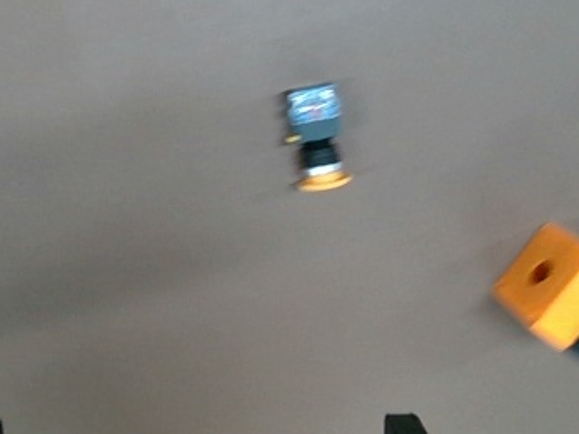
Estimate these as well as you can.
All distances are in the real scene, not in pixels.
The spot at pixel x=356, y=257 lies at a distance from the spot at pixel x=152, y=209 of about 0.170 m.
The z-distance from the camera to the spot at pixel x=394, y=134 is 0.510 m.
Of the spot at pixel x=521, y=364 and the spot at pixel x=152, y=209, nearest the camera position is the spot at pixel x=152, y=209.
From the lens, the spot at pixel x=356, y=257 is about 0.536 m away.
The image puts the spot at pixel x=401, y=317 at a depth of 0.556 m.
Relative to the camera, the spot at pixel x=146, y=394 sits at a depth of 0.549 m.
